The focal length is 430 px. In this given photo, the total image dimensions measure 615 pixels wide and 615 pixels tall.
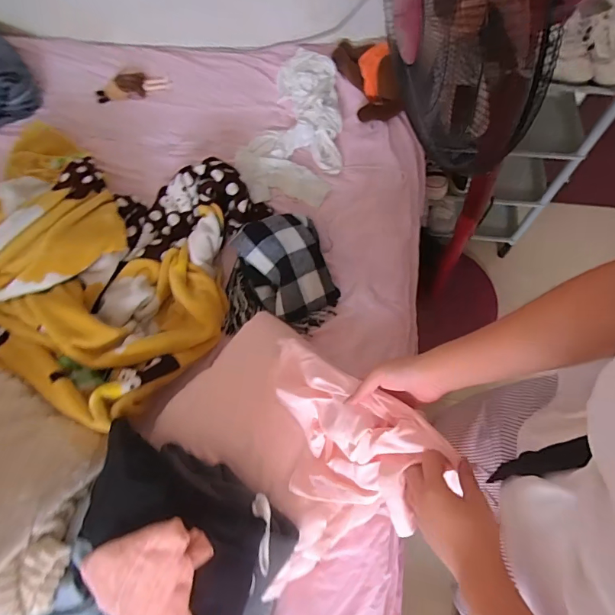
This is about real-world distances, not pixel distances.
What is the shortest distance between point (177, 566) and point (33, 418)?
38.4 centimetres

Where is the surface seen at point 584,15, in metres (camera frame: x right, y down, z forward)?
(0.598, -0.631, 0.923)

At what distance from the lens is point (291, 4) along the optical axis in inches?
48.50

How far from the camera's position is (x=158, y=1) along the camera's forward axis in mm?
1287

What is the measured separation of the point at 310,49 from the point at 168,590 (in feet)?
4.127

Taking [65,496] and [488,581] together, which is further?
[65,496]

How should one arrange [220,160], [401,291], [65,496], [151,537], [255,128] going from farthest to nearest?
1. [255,128]
2. [220,160]
3. [401,291]
4. [65,496]
5. [151,537]

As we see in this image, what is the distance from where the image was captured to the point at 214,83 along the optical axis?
3.904ft

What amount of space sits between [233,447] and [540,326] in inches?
19.67

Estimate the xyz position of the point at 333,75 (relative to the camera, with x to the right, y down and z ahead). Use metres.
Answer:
(0.070, -0.614, 1.132)

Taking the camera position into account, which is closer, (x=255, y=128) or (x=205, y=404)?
(x=205, y=404)

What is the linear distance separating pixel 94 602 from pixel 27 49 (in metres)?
1.428

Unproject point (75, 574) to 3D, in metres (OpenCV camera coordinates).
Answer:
(-0.360, 0.414, 0.663)

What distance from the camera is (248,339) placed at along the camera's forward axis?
2.623 ft

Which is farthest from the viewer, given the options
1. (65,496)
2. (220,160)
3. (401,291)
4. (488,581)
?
(220,160)

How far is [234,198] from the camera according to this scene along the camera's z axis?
3.164ft

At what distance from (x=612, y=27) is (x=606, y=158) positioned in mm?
652

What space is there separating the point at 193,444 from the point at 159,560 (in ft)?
0.683

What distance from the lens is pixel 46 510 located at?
653 millimetres

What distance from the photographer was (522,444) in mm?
443

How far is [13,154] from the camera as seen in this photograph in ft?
3.476

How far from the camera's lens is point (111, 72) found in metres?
1.222

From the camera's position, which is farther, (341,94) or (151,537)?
(341,94)
